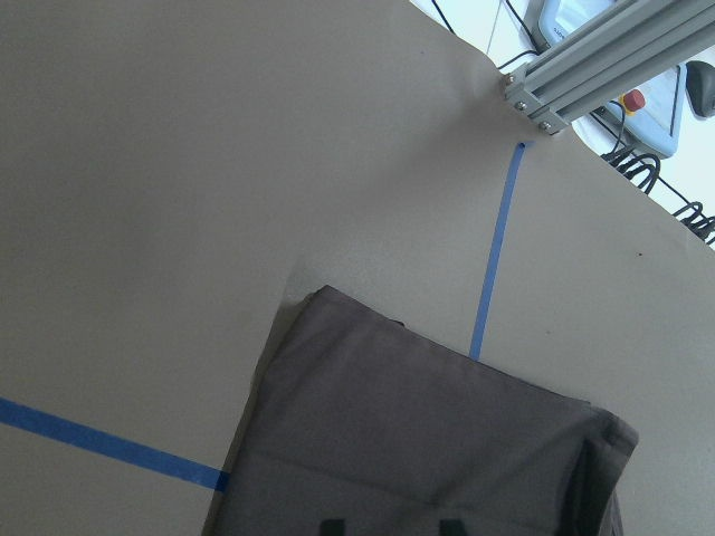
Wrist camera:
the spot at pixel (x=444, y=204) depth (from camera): 41.6cm
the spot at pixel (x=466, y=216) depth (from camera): 42.5cm
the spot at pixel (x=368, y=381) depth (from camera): 34.4cm
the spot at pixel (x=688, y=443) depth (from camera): 51.3cm
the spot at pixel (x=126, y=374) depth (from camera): 27.3cm
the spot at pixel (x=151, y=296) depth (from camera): 28.8cm
